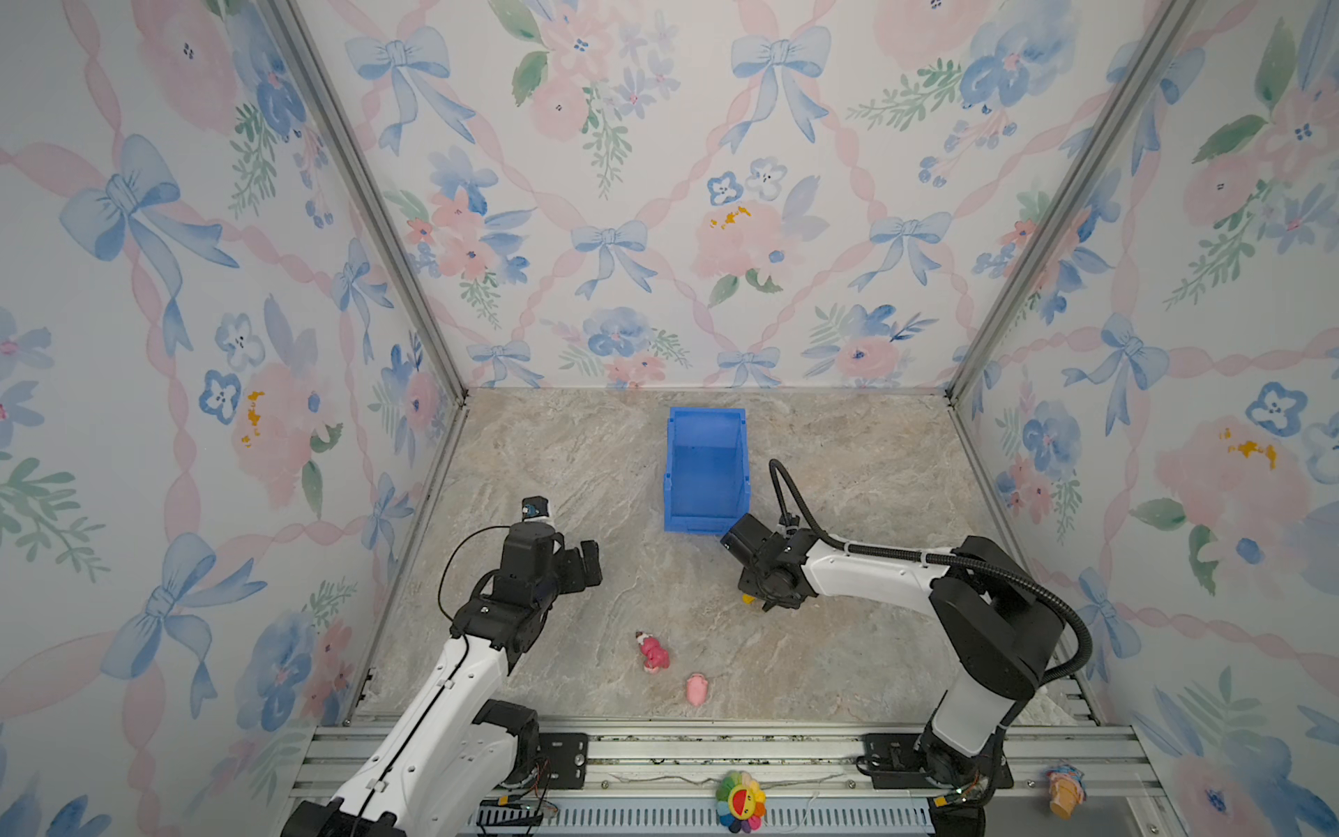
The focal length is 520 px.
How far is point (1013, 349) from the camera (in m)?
1.063
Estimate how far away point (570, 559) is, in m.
0.751
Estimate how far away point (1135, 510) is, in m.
0.775
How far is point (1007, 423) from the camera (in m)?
1.078
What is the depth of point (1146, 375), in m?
0.757
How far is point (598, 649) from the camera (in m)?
0.860
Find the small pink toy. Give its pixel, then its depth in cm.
(697, 688), 80.5 cm
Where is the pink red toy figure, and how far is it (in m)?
(655, 658), 0.819 m
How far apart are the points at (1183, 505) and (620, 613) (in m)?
0.831
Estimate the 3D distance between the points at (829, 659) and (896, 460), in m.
0.460
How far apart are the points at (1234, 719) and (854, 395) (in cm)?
78.9
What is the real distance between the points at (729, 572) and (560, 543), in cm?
38.6
